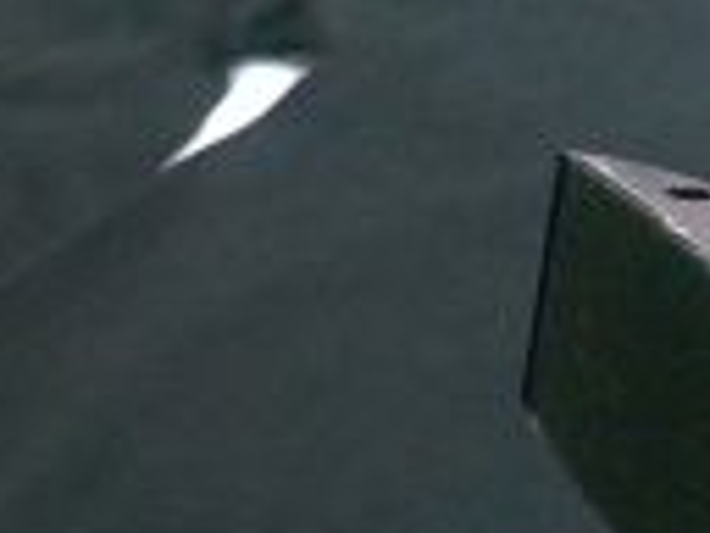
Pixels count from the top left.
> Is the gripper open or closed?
It is not possible to tell from this photo whether the gripper is open or closed.
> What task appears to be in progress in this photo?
The task cannot be determined from this view.
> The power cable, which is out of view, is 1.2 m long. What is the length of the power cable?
The power cable is 1.2 m long.
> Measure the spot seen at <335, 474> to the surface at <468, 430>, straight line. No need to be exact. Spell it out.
one inch
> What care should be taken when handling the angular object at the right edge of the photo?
Avoid its pointed corner.
